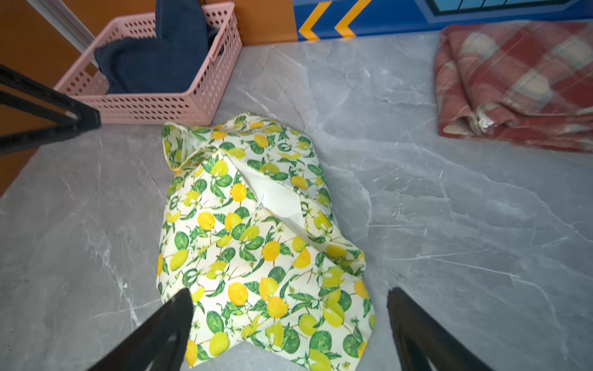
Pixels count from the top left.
**Which border of the frame, left or right, lies furthest from the pink basket located at x=190, y=107?**
Right.

**Would cropping away the left half of the photo leave the part of the pink basket located at x=190, y=107 in it?**
No.

